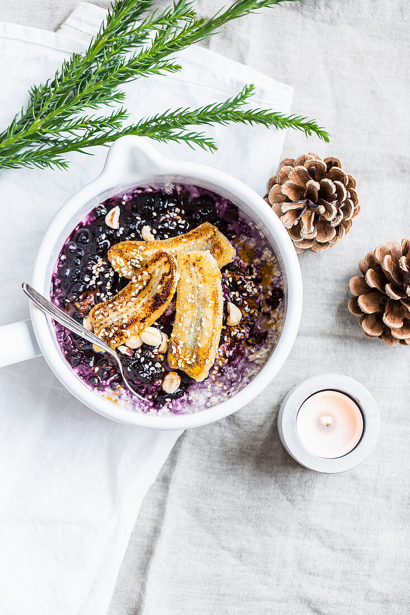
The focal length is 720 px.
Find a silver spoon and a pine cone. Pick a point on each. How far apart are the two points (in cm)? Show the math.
Silver spoon: at (74, 328), depth ≈ 38.8 cm
Pine cone: at (314, 200), depth ≈ 42.6 cm
Gap across the image ≈ 15.5 cm
Depth gap = 42.6 - 38.8 = 3.8 cm
Straight-line distance = √(gap across the image² + depth gap²) = √(15.5² + 3.8²) = 16.0 cm
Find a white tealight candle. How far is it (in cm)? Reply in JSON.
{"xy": [329, 422], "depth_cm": 43.9}
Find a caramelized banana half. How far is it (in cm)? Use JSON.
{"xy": [196, 314], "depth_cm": 40.6}
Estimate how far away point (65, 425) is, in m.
0.448
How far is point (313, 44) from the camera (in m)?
0.466
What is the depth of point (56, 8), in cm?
46.1
